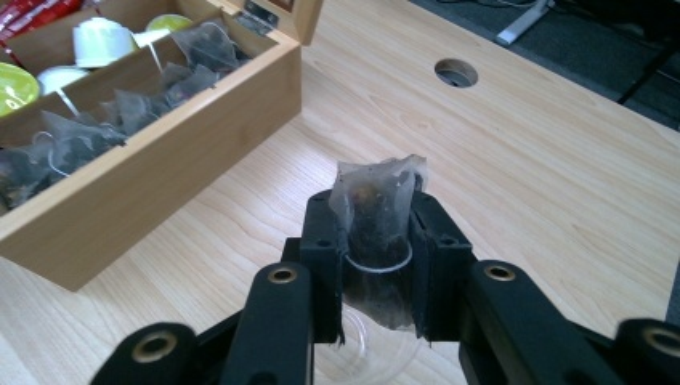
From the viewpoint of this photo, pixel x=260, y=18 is 11.3 in away.
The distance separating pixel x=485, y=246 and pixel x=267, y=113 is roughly 8.2 in.
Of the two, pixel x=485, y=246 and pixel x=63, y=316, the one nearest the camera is pixel x=63, y=316.
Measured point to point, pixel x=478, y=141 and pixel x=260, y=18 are 8.9 in apart.
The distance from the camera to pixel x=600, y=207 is 12.1 in.
